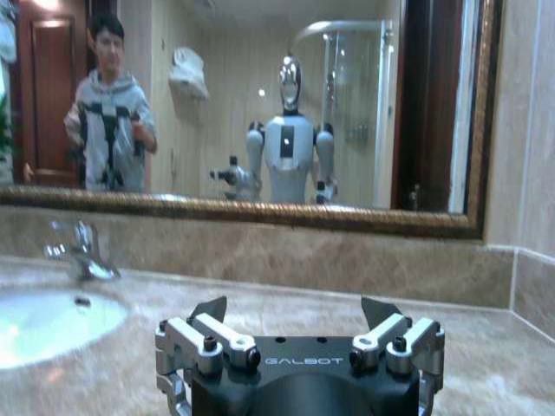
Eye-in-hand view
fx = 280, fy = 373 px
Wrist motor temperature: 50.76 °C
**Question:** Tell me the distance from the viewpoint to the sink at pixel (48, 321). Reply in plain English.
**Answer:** It's roughly 22.6 in from the lens.

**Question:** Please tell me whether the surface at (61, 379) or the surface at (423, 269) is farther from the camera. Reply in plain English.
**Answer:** The surface at (423, 269).

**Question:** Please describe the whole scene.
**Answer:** This is a bathroom with a stone-patterned counter, a white sink and a chrome faucet on the left. A framed mirror above the counter reflects a silver and black humanoid robot, a person in a grey hooded top, and a glass shower enclosure. A black and silver gripper marked GALBOT is at the bottom of the view.

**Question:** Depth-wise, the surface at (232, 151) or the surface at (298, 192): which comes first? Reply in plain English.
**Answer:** The closer one is the surface at (298, 192).

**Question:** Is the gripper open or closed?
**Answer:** Open, fingers apart

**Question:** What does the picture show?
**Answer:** It shows a robot gripper in front of a bathroom counter, with a robot and a person reflected in the mirror.

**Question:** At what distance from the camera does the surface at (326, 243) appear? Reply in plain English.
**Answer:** Approximately 30.1 in.

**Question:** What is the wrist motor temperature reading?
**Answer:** The wrist motor temperature is 50.76 °C.

